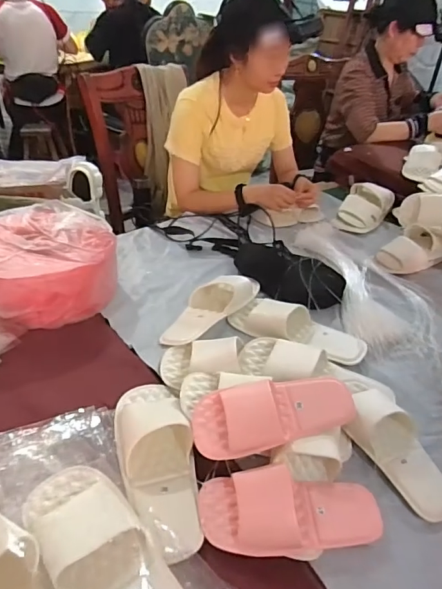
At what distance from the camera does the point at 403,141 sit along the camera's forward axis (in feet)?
4.602

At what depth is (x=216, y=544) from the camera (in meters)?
0.535

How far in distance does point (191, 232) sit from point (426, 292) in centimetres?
54.5

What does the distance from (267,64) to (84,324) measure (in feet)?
2.467

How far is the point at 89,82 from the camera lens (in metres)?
1.288

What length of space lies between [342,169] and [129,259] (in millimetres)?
769

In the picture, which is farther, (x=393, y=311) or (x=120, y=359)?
(x=393, y=311)

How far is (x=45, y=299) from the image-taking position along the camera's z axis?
79.2 cm

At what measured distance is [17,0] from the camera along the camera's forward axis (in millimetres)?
1891

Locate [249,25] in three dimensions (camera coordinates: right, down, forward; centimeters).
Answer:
(6.6, -63.1, 103.4)

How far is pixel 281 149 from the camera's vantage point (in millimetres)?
1313

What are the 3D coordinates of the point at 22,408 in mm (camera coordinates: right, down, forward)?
(-311, 178, 689)

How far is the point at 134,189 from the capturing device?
58.62 inches

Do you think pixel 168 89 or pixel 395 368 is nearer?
pixel 395 368

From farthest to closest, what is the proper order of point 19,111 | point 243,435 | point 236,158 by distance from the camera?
point 19,111 → point 236,158 → point 243,435

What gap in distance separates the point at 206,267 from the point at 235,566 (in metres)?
0.612

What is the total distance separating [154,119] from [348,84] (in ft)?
2.163

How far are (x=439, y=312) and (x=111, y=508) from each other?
0.715 metres

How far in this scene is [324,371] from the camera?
0.751 m

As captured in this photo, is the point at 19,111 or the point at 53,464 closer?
the point at 53,464

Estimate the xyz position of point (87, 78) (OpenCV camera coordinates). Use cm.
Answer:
(-38.6, -62.7, 127.7)

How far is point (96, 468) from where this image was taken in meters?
0.594

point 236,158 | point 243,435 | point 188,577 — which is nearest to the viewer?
point 188,577
